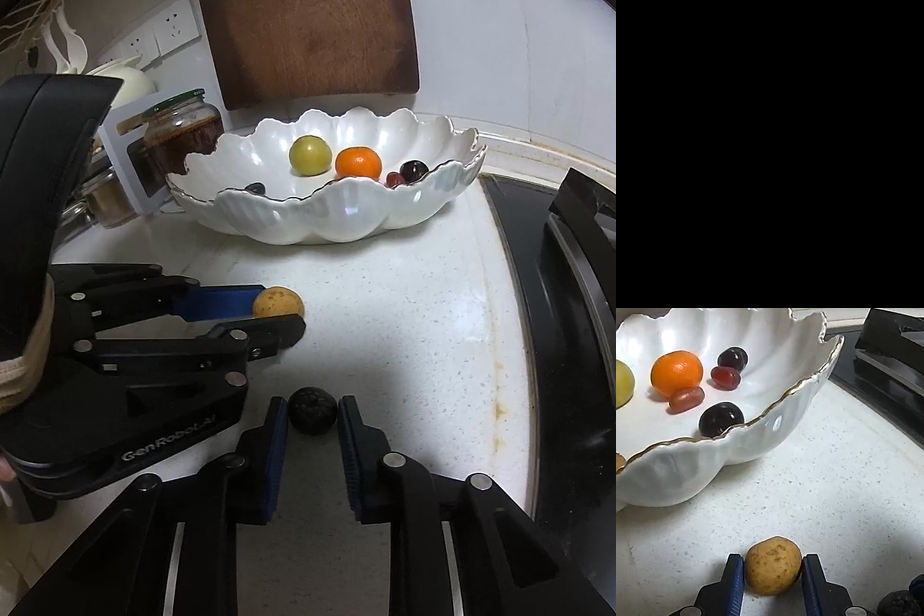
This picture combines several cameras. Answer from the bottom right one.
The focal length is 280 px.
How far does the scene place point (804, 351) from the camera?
203mm

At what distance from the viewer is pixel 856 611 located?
0.240 feet

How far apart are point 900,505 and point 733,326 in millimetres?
239

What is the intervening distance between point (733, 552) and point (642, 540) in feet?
0.180

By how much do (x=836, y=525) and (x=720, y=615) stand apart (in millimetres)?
87

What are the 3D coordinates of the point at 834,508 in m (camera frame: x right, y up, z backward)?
(0.037, -0.026, -0.152)

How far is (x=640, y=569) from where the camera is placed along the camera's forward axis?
0.128 m

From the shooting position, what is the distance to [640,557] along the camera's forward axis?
13.3cm

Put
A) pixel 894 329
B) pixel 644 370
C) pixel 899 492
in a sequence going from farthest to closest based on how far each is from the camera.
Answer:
1. pixel 644 370
2. pixel 894 329
3. pixel 899 492

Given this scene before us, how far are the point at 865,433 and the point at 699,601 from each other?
0.540 feet

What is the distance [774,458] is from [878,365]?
0.166m

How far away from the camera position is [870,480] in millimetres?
166

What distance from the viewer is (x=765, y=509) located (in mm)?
153

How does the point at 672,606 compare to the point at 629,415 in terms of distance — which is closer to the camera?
the point at 672,606

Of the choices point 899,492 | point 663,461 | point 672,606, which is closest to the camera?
point 663,461

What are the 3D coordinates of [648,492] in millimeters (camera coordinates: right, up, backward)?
(-47, -11, -100)

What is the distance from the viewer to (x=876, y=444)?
18.9 centimetres

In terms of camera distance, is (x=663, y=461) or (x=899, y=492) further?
(x=899, y=492)

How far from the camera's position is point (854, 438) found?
19.4cm

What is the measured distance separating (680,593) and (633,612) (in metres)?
0.028

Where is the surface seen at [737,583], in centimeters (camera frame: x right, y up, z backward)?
(-1.2, -4.6, -9.7)

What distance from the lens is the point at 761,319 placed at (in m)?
0.251

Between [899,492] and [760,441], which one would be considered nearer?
[760,441]
